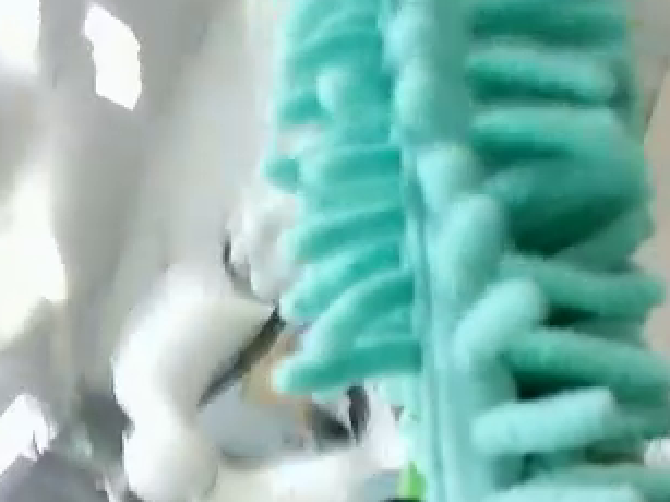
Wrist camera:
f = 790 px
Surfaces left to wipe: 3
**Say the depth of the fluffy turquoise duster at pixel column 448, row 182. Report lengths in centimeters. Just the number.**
11

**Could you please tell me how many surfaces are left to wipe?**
There are 3 surfaces left to wipe.

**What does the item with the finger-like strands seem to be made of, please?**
It seems to be made of a soft, fuzzy fabric such as chenille or microfibre.

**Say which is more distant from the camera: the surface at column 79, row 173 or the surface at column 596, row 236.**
surface at column 79, row 173

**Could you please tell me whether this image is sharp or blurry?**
The image is rather blurry, especially in the background.

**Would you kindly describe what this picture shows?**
A fluffy teal object with many soft, finger-like strands, resembling a duster, fills much of the view in front of a blurred, mostly white and grey background.

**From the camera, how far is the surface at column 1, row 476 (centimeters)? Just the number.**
432

